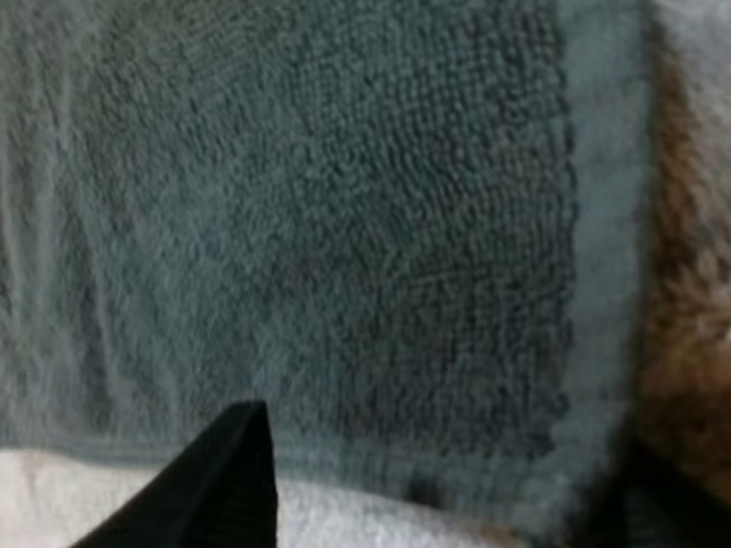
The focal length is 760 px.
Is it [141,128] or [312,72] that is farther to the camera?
[141,128]

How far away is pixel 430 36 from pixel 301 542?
0.114 metres

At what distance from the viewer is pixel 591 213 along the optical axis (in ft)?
0.329

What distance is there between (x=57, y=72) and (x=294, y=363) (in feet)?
0.372

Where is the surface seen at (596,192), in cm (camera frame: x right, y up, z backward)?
(3.0, 1.1, -9.9)

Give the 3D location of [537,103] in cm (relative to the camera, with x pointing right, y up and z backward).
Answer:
(2.3, 2.3, -10.2)

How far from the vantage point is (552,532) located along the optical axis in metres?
0.102

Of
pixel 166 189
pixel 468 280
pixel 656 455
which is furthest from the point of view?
pixel 166 189

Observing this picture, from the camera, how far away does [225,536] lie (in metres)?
0.086

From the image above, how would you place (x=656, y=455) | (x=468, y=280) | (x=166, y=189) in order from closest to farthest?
(x=656, y=455), (x=468, y=280), (x=166, y=189)

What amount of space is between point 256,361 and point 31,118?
0.371ft

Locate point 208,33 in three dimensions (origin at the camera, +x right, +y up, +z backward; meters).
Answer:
(-0.031, 0.048, -0.154)

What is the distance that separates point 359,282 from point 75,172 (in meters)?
0.114

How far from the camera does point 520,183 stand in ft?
0.347

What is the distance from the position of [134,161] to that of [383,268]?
89 millimetres

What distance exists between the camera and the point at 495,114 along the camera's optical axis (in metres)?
0.107

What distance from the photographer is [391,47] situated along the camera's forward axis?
118 millimetres

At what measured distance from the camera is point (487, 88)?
0.351 feet

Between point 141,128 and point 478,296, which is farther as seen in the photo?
point 141,128

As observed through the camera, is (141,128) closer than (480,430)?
No

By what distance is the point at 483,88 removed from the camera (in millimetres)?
107

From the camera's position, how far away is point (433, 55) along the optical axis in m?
0.113

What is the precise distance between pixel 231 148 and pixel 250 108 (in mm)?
11
